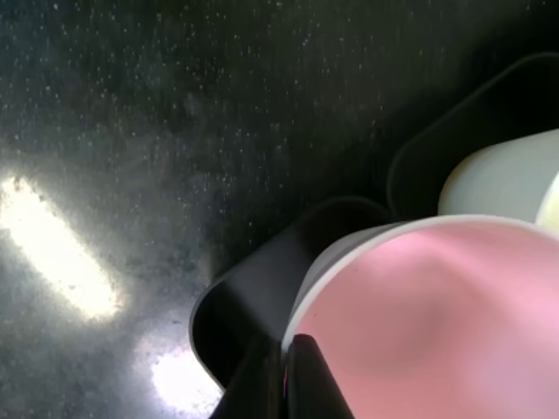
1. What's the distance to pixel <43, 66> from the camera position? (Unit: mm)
about 190 millimetres
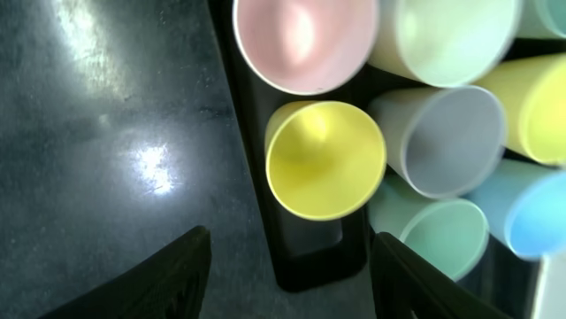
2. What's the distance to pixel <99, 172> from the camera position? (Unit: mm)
about 236 millimetres
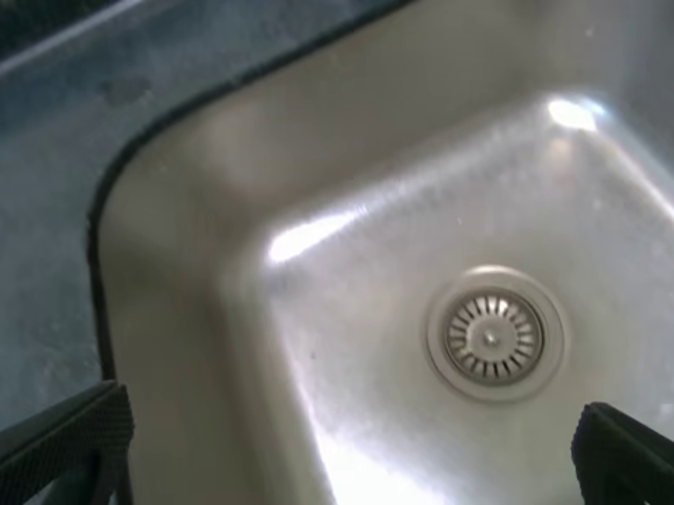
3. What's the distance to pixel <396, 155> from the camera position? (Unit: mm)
about 410 millimetres
